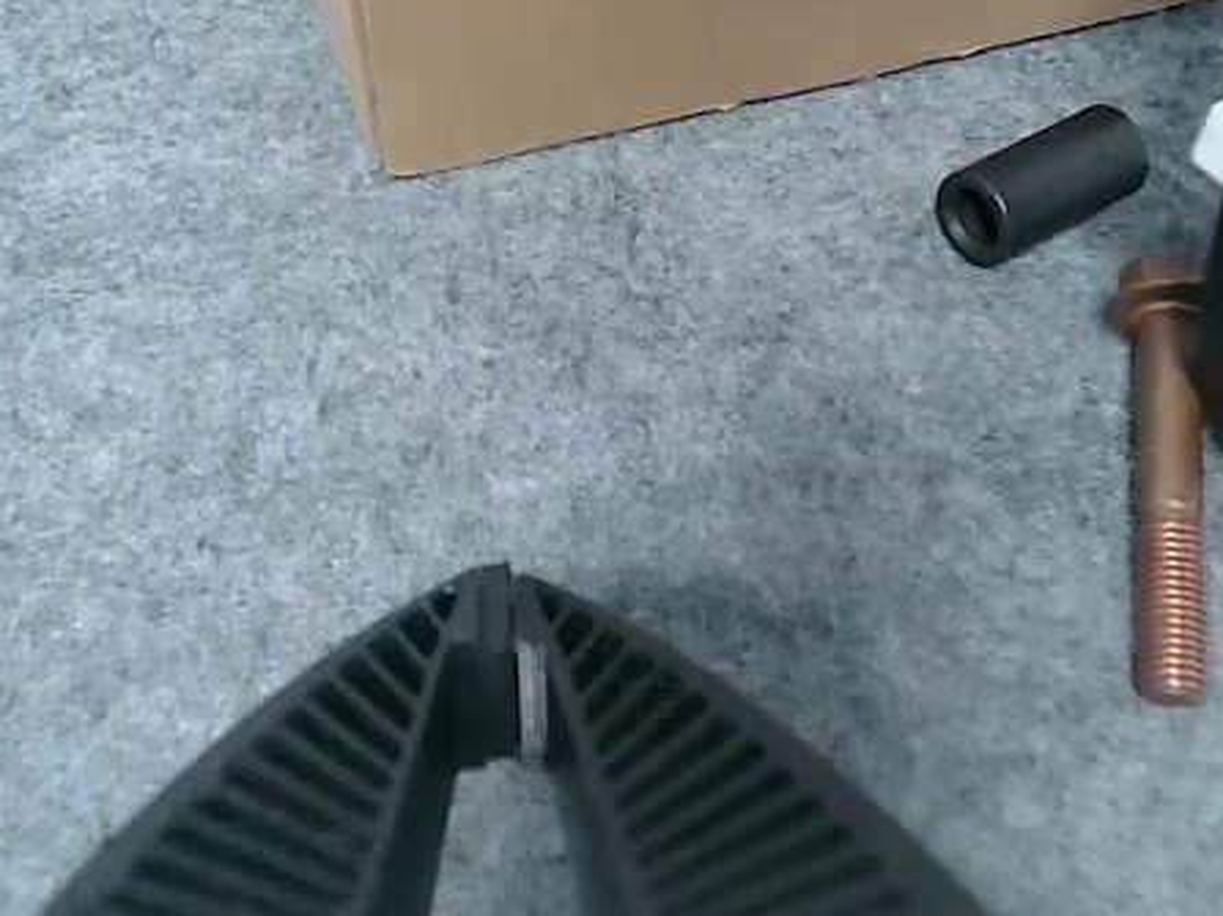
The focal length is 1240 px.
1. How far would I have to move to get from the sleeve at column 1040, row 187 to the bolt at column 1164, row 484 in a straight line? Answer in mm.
Somewhere around 54mm.
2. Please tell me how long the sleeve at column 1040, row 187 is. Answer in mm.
Somewhere around 37mm.
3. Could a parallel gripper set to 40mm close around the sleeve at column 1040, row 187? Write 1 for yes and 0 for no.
1
